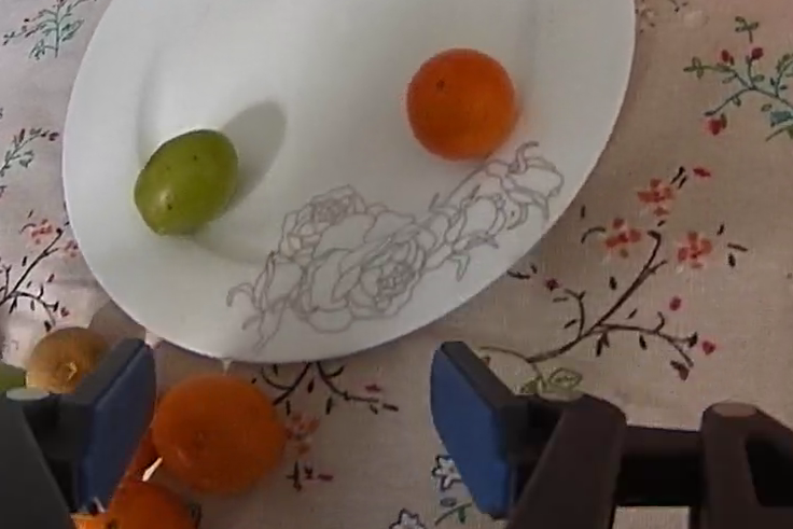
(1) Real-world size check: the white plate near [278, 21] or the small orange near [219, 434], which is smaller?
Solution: small orange
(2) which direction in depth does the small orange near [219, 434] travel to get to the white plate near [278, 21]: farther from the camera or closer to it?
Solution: farther
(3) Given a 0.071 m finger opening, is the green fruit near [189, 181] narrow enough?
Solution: Yes.
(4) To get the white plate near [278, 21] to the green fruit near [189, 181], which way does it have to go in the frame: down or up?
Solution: down
